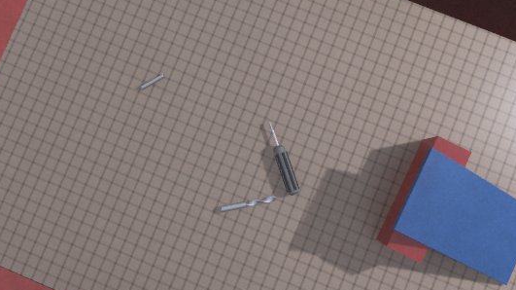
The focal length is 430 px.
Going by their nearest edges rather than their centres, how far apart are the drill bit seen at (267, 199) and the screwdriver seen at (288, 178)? 1.5 centimetres.
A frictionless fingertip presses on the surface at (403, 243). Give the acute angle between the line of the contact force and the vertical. 0 degrees.
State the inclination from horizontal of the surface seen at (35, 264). 0 degrees.
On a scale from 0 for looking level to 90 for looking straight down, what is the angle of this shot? 85 degrees.
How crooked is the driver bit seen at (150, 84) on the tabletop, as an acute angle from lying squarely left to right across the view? 30 degrees.
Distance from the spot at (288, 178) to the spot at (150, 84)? 21.0 centimetres.
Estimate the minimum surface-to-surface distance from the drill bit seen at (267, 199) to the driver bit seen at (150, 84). 17.6 centimetres.
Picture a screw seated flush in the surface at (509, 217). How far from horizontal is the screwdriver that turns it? 66 degrees.
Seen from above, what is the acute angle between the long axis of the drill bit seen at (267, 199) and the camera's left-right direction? 11 degrees.
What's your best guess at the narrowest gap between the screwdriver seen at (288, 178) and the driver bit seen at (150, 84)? 14.4 centimetres.
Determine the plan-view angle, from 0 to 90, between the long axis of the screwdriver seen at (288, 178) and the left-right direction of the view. 71 degrees.
